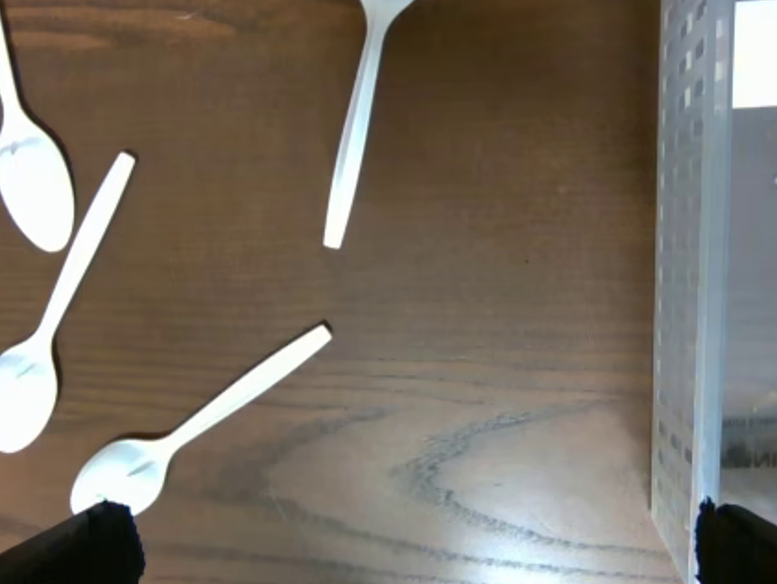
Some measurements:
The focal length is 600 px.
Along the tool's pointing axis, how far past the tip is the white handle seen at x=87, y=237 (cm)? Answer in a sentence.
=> Depth-wise, along the approach, the white handle seen at x=87, y=237 lies in front of the fingers by 21.3 cm.
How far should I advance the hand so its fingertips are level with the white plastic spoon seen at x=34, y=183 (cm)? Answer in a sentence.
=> Measured along the approach axis, the fingertips are short of the white plastic spoon seen at x=34, y=183 by 22.2 cm.
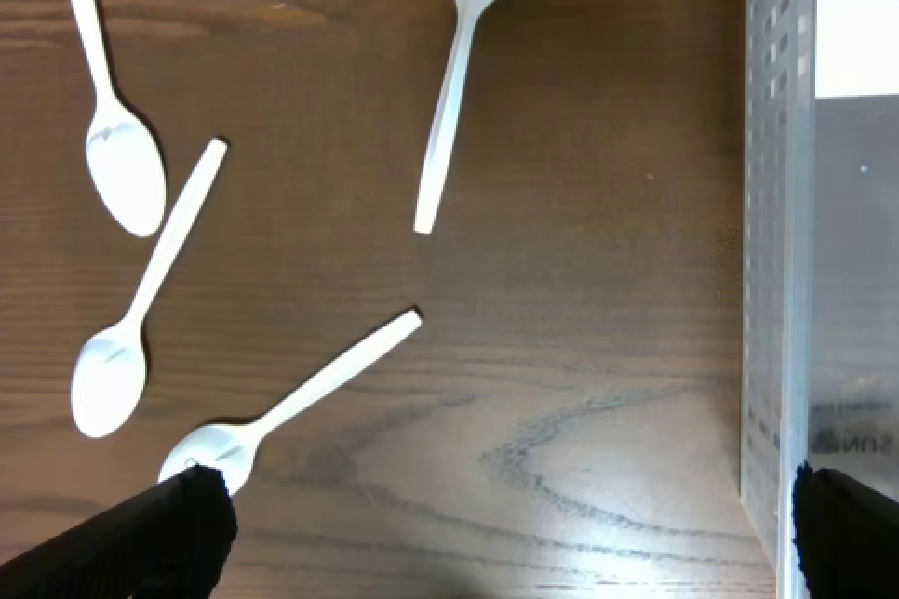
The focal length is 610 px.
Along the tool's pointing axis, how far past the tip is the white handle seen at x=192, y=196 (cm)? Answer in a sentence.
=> Depth-wise, along the approach, the white handle seen at x=192, y=196 lies in front of the fingers by 21.5 cm.
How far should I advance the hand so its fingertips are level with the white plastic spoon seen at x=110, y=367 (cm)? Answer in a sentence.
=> Measured along the approach axis, the fingertips are short of the white plastic spoon seen at x=110, y=367 by 18.5 cm.
